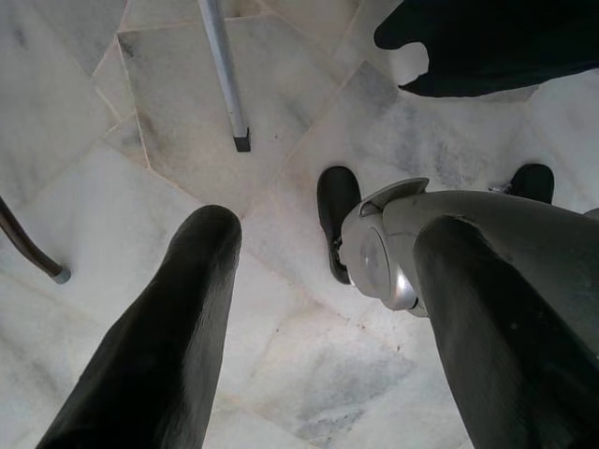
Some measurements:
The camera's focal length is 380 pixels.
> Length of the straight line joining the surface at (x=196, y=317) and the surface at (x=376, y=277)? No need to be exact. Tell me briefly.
About 0.27 m apart.
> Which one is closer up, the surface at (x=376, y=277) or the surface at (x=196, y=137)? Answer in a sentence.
I'd say the surface at (x=376, y=277).
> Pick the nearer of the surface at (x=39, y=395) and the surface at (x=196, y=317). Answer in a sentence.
It's the surface at (x=196, y=317).
